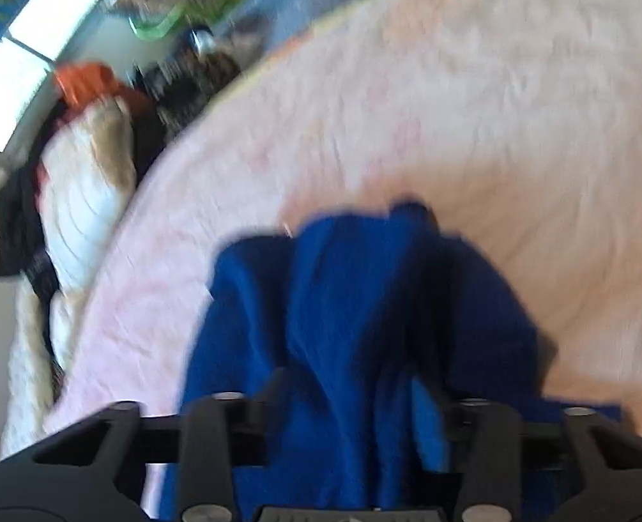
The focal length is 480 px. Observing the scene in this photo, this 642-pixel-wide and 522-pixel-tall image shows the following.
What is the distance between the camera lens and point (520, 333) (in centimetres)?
14.9

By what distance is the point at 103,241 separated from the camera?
735mm

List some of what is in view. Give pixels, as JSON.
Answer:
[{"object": "blue garment", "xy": [355, 325]}]

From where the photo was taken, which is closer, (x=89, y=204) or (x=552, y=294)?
(x=552, y=294)

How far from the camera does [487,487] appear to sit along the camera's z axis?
0.06 meters

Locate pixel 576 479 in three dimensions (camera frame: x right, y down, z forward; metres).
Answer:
(0.041, 0.035, 0.062)

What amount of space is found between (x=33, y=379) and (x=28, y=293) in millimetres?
253

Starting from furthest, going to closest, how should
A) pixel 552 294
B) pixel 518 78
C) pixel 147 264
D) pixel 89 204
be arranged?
pixel 89 204, pixel 147 264, pixel 518 78, pixel 552 294

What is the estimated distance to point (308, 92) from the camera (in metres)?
0.40

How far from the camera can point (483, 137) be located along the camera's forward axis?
0.743ft

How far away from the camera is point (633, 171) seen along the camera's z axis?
15.6 centimetres

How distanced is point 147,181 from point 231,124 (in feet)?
0.76

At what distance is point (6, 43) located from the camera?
1765mm

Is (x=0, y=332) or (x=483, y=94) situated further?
(x=0, y=332)

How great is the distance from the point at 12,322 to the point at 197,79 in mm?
1812

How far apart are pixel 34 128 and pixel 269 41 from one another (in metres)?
1.81

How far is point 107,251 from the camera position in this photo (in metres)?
0.74

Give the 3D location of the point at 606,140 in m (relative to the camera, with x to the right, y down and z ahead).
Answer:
(0.119, -0.051, 0.170)
